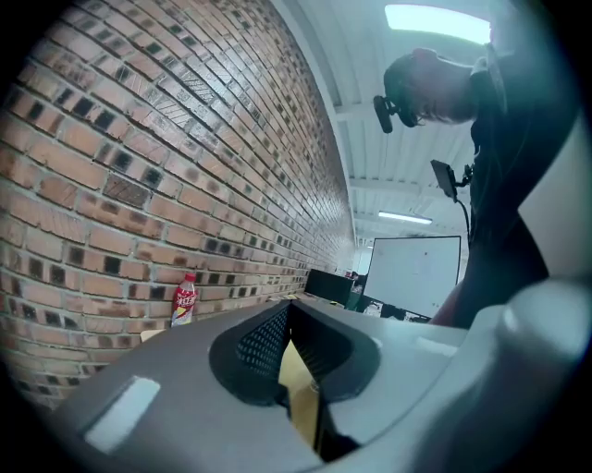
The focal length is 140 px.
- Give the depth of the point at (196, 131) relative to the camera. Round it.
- Maybe 28 cm.
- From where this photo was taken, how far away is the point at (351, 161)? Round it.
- It's roughly 203 cm from the lens.
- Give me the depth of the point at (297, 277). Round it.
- I'd say 102 cm.
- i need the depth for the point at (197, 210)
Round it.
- I'd estimate 35 cm.
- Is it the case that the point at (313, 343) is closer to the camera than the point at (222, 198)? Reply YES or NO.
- YES
